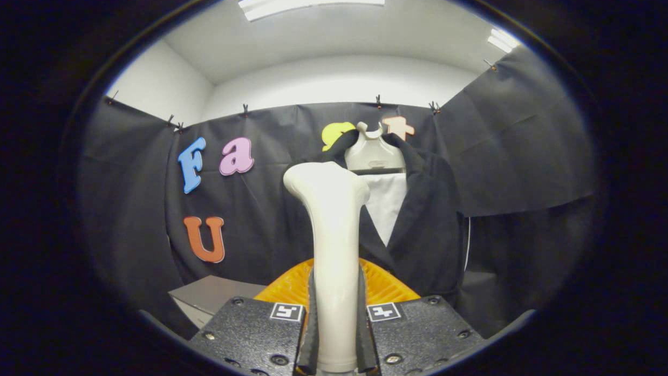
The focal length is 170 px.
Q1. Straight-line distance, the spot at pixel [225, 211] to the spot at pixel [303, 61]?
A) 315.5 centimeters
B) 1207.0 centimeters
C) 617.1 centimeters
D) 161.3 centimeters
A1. D) 161.3 centimeters

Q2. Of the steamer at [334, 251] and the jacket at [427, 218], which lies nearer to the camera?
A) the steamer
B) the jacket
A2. A) the steamer

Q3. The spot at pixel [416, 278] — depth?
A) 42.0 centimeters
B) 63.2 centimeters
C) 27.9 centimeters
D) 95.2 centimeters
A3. C) 27.9 centimeters

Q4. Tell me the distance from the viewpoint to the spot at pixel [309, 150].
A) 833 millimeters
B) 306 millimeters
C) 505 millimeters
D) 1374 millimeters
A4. A) 833 millimeters

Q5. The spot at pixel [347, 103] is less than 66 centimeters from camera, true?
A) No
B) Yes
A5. A) No

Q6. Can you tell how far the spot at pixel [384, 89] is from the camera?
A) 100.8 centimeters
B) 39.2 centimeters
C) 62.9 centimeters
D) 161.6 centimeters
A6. A) 100.8 centimeters

